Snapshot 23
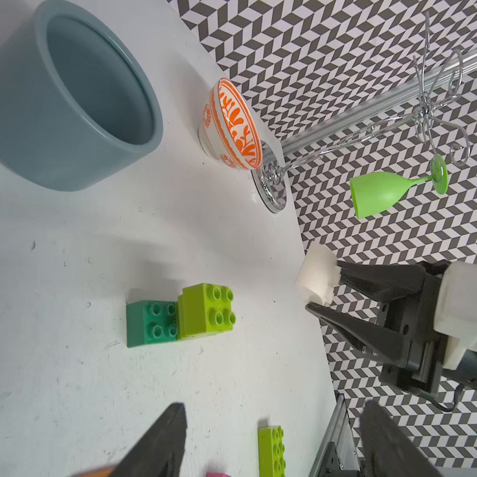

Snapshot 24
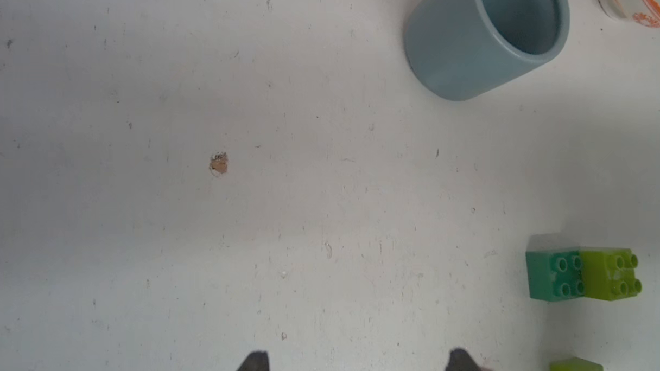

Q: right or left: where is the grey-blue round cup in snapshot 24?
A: right
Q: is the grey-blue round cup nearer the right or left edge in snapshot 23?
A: left
